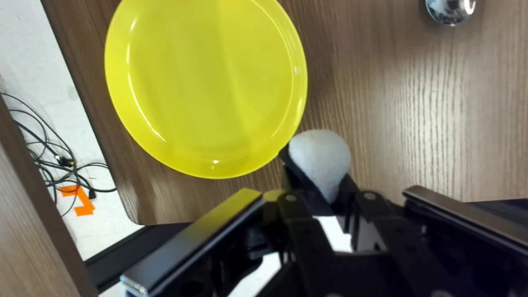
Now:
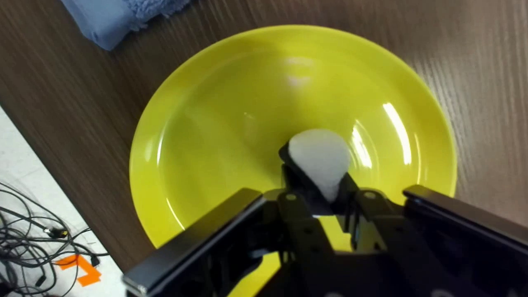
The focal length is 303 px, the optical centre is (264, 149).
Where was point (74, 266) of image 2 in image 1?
[73, 196]
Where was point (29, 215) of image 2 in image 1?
[45, 140]
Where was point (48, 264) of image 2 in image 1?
[51, 187]
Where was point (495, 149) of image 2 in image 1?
[351, 83]
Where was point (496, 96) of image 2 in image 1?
[352, 43]
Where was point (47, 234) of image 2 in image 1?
[56, 161]
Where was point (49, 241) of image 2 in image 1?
[57, 167]
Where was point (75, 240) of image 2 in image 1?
[79, 171]
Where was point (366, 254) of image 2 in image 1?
on the gripper
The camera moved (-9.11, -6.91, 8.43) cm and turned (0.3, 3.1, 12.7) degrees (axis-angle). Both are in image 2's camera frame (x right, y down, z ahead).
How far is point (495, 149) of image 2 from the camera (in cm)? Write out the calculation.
Match in image 1: (351, 83)
Lens distortion: small
With the camera's turn undone = (351, 83) rotated by (-0.3, -3.1, -12.7) degrees = (317, 70)
Disparity in x = 317 - 495 = -178 px
Pixels from centre = 317 - 264 = 53 px
Depth = (focal length × move right - pixels from centre × move ahead) / disparity = (303 × (-9.11) - 53 × 8.43) / (-178) = (-2760.33 - 446.79) / (-178) = -3207.12 / (-178) = 18.0 cm
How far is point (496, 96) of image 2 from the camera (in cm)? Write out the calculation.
Match in image 1: (352, 43)
Lens distortion: small
With the camera's turn undone = (352, 43) rotated by (-0.3, -3.1, -12.7) degrees = (310, 31)
Disparity in x = 310 - 496 = -186 px
Pixels from centre = 310 - 264 = 46 px
Depth = (focal length × move right - pixels from centre × move ahead) / disparity = (303 × (-9.11) - 46 × 8.43) / (-186) = (-2760.33 - 387.78) / (-186) = -3148.11 / (-186) = 16.9 cm
